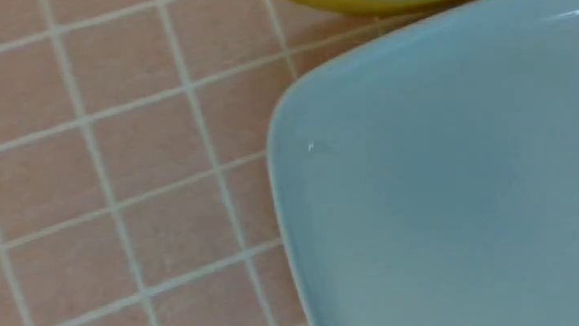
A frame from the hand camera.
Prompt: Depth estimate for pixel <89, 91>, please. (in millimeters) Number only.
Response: 323

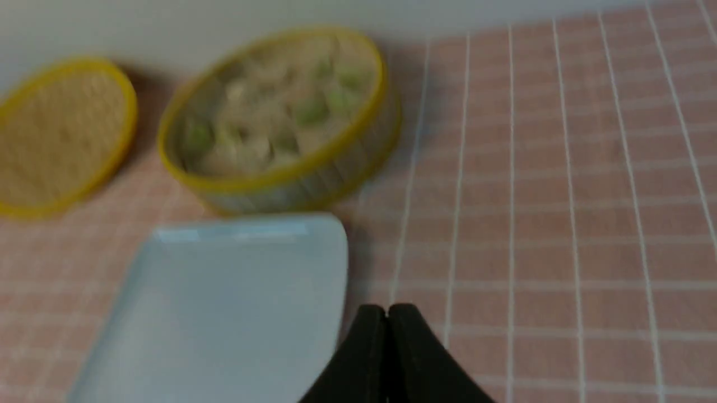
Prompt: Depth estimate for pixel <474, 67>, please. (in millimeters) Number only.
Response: 593

